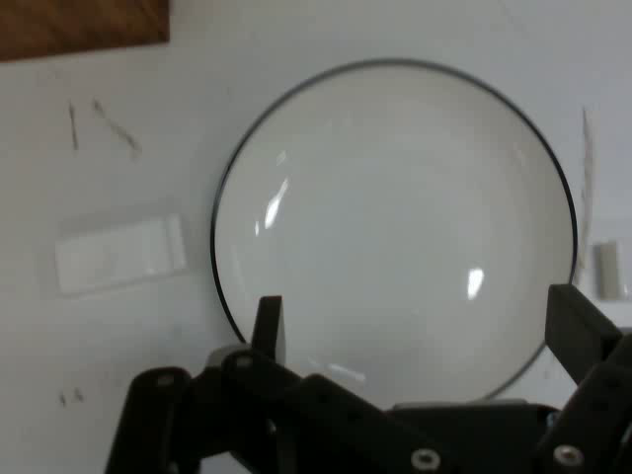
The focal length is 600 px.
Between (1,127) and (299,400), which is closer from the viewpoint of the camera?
(299,400)

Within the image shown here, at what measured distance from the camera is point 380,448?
0.098 m

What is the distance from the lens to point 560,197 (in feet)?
1.018

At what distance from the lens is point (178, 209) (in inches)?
13.21

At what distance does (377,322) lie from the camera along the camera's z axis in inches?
12.47

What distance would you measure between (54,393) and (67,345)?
2.6 cm

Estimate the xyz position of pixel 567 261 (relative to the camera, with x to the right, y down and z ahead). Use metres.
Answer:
(0.128, 0.013, 0.308)

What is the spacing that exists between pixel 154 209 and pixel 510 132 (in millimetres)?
197

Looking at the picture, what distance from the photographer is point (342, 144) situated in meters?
0.326

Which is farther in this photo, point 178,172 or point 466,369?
point 178,172

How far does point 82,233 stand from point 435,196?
197 mm

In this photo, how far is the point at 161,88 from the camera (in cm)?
34.7

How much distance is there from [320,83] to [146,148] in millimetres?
107

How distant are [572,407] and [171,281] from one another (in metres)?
0.255

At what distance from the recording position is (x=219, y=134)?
340 mm

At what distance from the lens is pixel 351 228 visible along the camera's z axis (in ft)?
1.064

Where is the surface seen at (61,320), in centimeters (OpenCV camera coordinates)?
(-14.0, 4.6, 33.1)

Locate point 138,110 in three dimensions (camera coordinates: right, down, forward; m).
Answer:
(-0.102, -0.073, 0.346)

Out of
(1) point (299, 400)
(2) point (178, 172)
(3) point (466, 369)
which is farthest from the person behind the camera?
(2) point (178, 172)

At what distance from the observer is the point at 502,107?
12.28 inches

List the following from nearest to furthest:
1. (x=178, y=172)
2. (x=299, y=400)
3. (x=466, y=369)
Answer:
1. (x=299, y=400)
2. (x=466, y=369)
3. (x=178, y=172)

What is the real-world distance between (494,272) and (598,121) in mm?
101

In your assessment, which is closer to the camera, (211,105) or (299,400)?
(299,400)
